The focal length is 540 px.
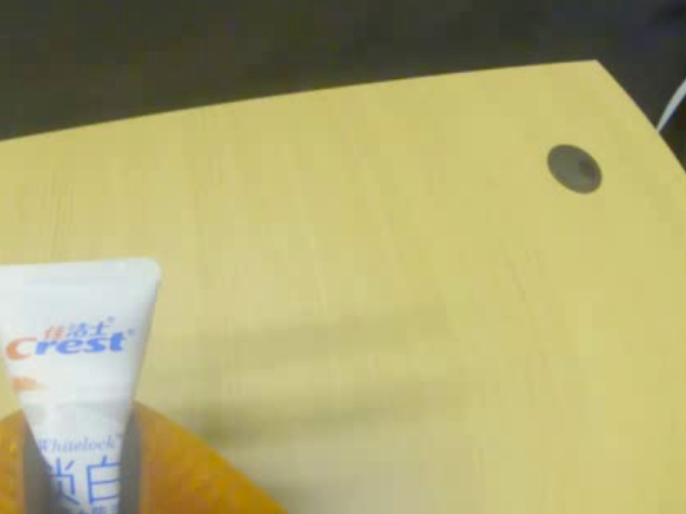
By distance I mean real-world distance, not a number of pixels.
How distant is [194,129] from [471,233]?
0.939 ft

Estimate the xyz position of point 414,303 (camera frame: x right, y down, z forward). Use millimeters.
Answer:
(55, 38, 393)

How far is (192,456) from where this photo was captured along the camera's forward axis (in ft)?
0.379

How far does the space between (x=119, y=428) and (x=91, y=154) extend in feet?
1.405

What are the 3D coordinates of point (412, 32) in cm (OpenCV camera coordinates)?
(9.5, -25.5, 52.4)

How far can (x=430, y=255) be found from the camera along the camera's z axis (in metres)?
0.419

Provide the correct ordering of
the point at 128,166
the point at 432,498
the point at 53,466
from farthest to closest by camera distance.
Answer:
the point at 128,166
the point at 432,498
the point at 53,466

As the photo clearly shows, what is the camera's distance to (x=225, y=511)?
0.097 metres

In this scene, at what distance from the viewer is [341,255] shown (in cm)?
41.4

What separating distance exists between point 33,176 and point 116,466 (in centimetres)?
43.4

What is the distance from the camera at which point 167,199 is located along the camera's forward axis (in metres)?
0.437

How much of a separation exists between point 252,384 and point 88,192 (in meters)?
0.254

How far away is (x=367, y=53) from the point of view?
53.0cm

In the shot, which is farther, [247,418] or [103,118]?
[103,118]

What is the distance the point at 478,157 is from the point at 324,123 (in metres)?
0.155

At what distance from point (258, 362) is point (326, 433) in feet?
0.241

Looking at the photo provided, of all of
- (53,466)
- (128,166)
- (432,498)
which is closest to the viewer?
(53,466)

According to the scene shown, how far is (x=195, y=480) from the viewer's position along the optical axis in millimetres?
106

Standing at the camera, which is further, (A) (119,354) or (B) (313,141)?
(B) (313,141)

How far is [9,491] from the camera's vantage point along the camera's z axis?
8.6 centimetres

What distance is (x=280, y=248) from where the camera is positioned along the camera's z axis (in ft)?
1.357

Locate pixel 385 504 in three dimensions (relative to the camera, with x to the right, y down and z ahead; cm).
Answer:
(4.6, 17.2, 30.7)

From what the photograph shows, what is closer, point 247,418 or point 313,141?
point 247,418
